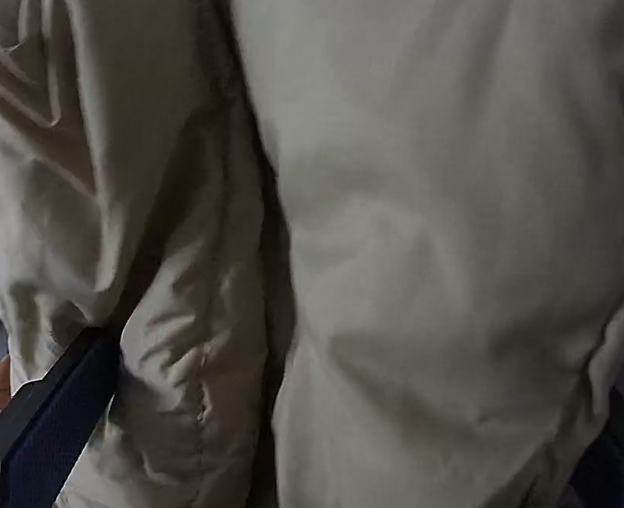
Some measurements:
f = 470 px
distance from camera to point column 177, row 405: 11 centimetres.
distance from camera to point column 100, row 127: 9 centimetres.
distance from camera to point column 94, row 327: 11 centimetres.
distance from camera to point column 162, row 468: 11 centimetres.
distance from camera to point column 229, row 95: 12 centimetres.
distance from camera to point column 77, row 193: 10 centimetres.
